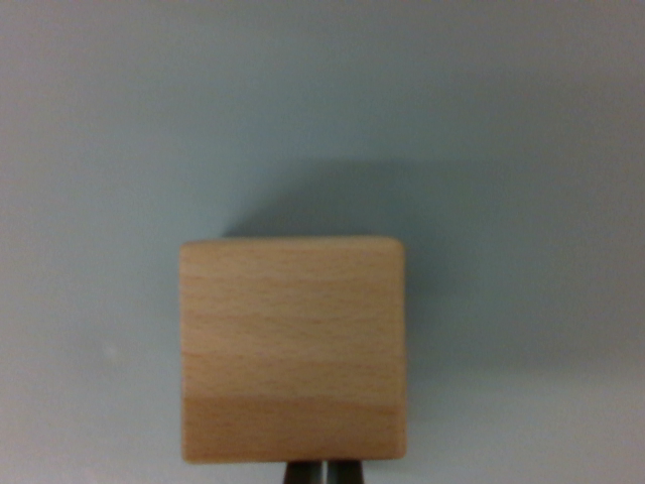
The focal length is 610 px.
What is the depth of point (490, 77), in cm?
15.8
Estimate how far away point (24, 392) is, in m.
0.16
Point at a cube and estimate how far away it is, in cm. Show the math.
Location: (292, 348)
Endpoints: (180, 351), (404, 348)
Size in pixels = sqrt((404 - 180)^2 + (351 - 348)^2) = 224 px
Actual size ≈ 4.3 cm
Depth = focal length * actual size / size in pixels = 610 * 4.3 / 224 = 11.7 cm
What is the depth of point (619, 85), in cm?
15.9
